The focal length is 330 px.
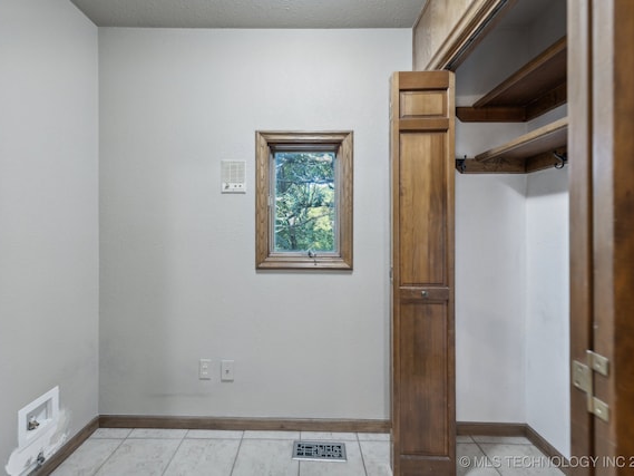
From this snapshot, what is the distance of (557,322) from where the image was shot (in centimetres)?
201

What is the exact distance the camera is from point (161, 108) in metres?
2.23

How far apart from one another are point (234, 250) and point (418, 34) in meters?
1.84

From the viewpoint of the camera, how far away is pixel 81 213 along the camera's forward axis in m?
2.07

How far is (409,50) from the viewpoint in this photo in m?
2.26

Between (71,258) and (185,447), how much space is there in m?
1.36

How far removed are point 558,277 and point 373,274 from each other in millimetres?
1058

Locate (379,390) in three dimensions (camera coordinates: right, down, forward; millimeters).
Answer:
(414, 1023, 2249)

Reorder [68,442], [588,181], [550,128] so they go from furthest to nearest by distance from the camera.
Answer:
[68,442] > [550,128] > [588,181]

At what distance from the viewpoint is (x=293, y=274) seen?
2.27 meters

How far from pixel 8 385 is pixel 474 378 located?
2.63 metres

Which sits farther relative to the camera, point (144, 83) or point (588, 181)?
point (144, 83)

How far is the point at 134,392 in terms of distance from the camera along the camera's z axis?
2225 millimetres

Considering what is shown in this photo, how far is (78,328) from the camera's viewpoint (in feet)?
6.66

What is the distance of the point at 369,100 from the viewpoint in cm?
226

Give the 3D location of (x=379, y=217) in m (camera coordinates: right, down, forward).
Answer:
(0.42, -0.14, 2.27)

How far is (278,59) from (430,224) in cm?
149

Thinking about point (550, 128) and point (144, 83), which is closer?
point (550, 128)

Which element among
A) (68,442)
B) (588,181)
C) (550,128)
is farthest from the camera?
(68,442)

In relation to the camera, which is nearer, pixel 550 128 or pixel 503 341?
pixel 550 128

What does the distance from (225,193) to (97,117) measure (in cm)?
100

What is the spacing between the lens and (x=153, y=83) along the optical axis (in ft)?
7.29

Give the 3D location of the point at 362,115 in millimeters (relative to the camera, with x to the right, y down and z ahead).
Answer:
(303, -825, 2257)
